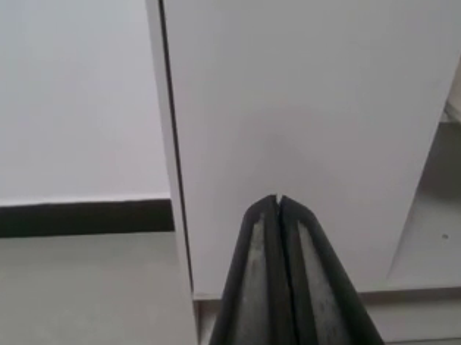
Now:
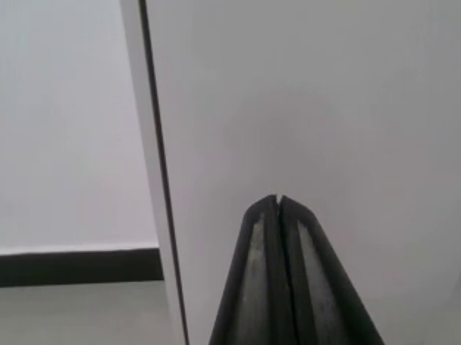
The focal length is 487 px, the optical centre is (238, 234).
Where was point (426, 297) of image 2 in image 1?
[390, 208]
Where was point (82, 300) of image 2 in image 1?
[94, 246]
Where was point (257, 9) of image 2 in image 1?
out of view
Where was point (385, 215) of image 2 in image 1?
[351, 126]
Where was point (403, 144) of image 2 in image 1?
[361, 61]
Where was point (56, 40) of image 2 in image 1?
[76, 2]
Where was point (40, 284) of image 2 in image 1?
[56, 233]
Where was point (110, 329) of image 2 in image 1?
[120, 270]
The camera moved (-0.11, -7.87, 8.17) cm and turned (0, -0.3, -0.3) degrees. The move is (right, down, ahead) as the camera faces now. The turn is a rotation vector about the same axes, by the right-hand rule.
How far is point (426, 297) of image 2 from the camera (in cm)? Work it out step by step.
Same point in image 1: (390, 208)
Lens distortion: small
Without the rotation = (390, 208) rotated by (0, 0.3, 0.3) degrees = (393, 209)
Parallax in y = 209 - 297 = -88 px
Pixels from centre = 209 - 234 = -25 px
Depth = (focal length × move down - pixels from centre × move ahead) / parallax = (487 × (-7.87) - (-25) × 8.17) / (-88) = (-3832.69 - (-204.25)) / (-88) = -3628.44 / (-88) = 41.2 cm
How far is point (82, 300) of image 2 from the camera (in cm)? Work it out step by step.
Same point in image 1: (94, 246)
Lens distortion: small
Without the rotation = (94, 246) rotated by (0, 0.3, 0.3) degrees = (97, 245)
Parallax in y = 245 - 300 = -55 px
Pixels from centre = 245 - 234 = 11 px
Depth = (focal length × move down - pixels from centre × move ahead) / parallax = (487 × (-7.87) - 11 × 8.17) / (-55) = (-3832.69 - 89.87) / (-55) = -3922.56 / (-55) = 71.3 cm
